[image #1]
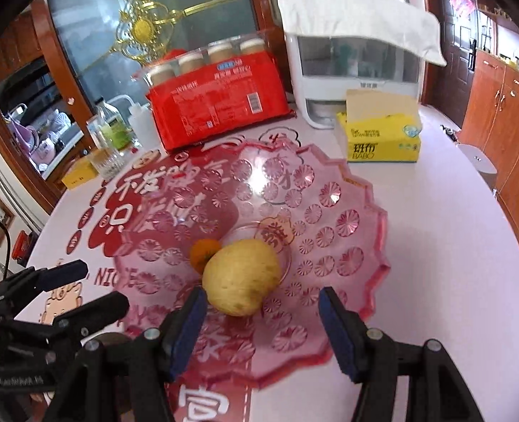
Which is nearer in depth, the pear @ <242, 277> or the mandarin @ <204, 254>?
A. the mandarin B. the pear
B.
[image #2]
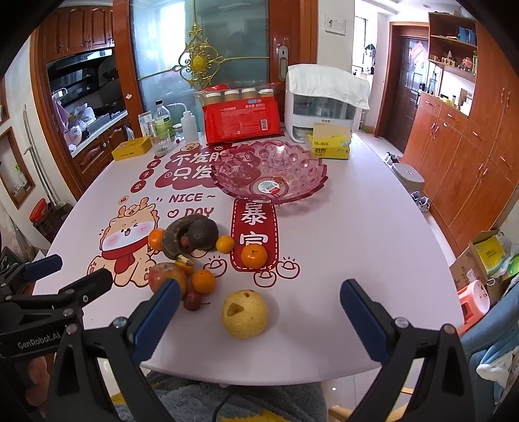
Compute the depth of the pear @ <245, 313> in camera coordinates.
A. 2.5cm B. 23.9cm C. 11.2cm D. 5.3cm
B.
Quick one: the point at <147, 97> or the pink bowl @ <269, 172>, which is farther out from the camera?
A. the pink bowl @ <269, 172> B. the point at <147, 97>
B.
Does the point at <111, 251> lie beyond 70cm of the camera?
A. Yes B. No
B.
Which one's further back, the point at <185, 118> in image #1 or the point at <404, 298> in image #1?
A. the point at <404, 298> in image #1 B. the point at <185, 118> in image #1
B.
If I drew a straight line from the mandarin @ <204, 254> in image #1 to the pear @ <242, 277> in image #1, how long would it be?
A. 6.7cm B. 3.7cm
A.
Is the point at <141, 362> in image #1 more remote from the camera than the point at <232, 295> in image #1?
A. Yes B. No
B.
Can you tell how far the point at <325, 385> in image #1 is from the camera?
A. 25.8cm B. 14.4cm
B.
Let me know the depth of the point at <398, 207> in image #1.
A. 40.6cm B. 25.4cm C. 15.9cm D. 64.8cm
B.
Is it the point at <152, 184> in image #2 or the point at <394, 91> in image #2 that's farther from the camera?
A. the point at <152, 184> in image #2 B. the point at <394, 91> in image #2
B.
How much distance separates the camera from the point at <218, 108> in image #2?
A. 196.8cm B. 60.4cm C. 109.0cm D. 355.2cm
B.
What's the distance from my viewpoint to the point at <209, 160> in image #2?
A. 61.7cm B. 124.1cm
A.
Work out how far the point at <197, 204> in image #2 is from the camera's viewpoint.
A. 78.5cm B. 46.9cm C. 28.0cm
B.
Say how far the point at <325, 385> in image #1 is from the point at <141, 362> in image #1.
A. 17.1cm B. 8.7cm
A.
